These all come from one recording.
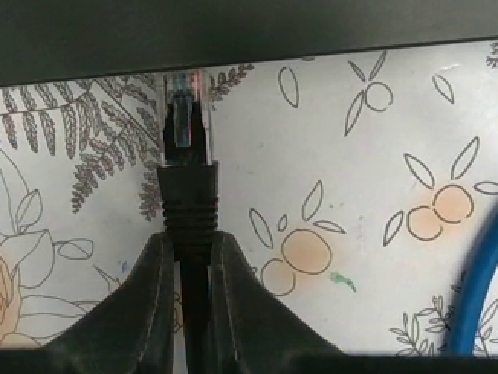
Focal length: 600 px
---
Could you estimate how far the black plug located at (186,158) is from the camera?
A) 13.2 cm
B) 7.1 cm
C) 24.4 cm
A
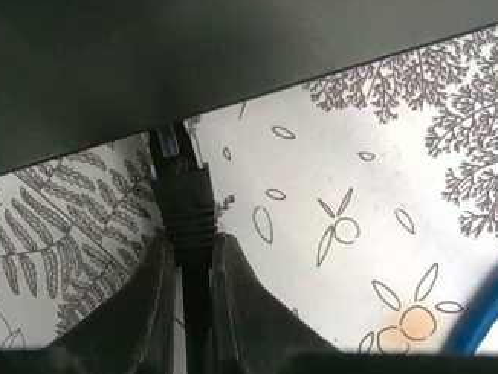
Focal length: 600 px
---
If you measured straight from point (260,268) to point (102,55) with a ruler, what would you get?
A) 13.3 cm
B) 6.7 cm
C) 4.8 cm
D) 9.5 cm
B
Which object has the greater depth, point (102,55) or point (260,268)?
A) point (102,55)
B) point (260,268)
B
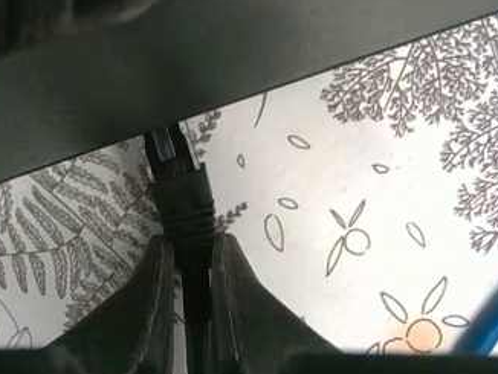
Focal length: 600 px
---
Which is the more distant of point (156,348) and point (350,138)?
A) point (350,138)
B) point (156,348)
A
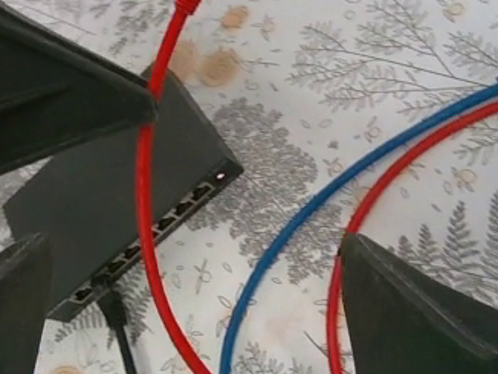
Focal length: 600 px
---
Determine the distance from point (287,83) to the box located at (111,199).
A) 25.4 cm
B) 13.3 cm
B
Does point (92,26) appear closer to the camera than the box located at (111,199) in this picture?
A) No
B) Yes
A
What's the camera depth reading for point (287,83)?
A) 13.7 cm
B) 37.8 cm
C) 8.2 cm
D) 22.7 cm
B
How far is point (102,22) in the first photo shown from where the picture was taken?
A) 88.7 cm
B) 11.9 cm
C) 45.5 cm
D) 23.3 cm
B
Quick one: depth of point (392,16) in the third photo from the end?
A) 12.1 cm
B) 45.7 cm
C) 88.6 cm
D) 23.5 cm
A
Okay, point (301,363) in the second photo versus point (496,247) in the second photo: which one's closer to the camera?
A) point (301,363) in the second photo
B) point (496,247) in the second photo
A
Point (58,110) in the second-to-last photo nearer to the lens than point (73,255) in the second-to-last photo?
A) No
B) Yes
B
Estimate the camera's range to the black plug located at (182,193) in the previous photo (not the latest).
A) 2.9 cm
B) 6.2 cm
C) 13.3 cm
C
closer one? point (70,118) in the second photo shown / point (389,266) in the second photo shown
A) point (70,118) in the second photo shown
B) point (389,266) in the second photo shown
A
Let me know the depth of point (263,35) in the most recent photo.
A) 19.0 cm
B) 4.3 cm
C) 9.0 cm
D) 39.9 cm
D
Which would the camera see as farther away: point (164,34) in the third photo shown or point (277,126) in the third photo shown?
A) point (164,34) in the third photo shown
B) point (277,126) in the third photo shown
B
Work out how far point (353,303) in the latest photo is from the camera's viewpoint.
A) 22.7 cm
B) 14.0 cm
B
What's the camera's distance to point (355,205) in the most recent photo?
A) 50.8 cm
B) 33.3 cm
B
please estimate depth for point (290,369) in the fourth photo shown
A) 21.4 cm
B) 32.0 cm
B
